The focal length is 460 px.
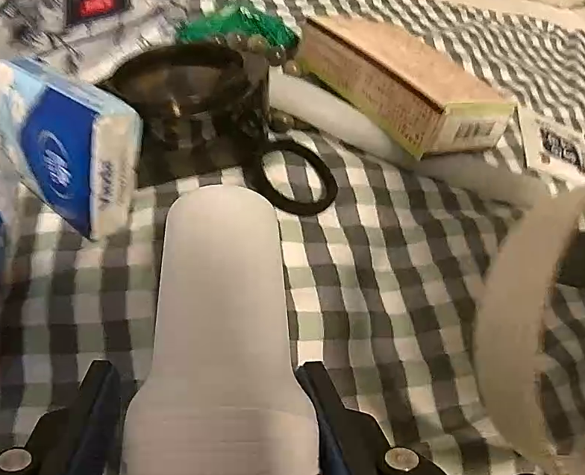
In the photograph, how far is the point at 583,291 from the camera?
0.188 meters

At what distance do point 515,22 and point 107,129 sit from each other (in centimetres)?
43.4

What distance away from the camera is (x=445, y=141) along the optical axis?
0.201m

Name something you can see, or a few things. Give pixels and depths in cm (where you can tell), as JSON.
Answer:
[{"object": "tissue pack", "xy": [74, 148], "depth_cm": 13.6}, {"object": "frosted cup", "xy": [219, 379], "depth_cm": 8.6}, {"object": "box", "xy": [402, 81], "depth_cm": 19.7}, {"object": "checked blanket", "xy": [372, 282], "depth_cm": 17.0}, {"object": "dark pot", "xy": [201, 96], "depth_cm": 17.6}, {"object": "hair tie", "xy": [298, 182]}]

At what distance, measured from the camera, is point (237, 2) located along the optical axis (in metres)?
0.304

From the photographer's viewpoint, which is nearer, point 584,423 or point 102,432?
point 102,432

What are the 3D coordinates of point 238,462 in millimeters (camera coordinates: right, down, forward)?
(-9, 40, 76)

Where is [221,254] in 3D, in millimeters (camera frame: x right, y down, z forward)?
(-17, 4, 108)

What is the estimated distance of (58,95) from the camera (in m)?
0.133

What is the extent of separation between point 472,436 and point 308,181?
0.392 feet

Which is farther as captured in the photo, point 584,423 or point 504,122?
point 504,122

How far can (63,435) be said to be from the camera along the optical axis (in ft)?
0.249

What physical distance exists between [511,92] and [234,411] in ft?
1.008

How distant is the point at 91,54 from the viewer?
0.668 ft

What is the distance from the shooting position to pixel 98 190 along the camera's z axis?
142 millimetres

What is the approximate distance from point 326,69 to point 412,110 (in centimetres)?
5.9

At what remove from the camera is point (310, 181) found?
19.5cm

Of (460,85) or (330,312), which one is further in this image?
(460,85)
